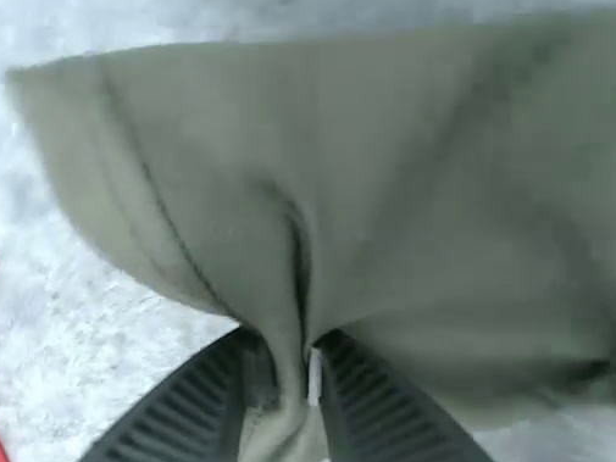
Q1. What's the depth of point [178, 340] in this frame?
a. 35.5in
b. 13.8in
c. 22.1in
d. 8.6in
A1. d.

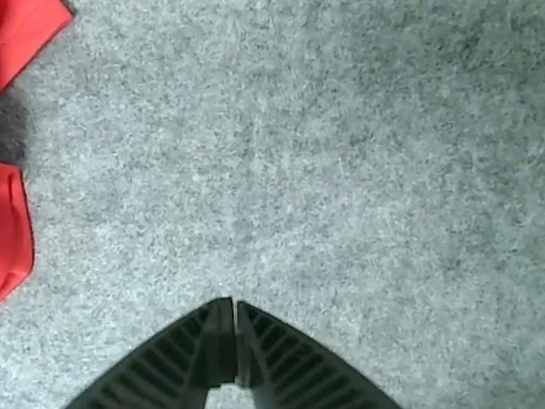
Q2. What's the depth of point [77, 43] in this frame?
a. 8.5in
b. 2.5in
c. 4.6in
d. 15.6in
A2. a.

